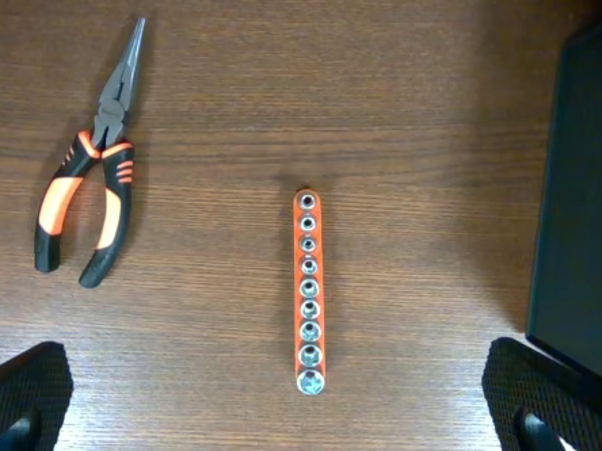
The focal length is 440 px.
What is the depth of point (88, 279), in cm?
26.7
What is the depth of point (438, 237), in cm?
27.2
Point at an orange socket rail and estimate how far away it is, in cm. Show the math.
Position in the image: (311, 354)
Edge pixels: (308, 190), (310, 394)
Span in the image = sqrt((310 - 308)**2 + (394 - 190)**2) = 204 px
Physical span ~ 12.1 cm
Depth = focal length * physical span / span in the image = 440 * 12.1 / 204 = 26.1 cm
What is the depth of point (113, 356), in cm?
28.4
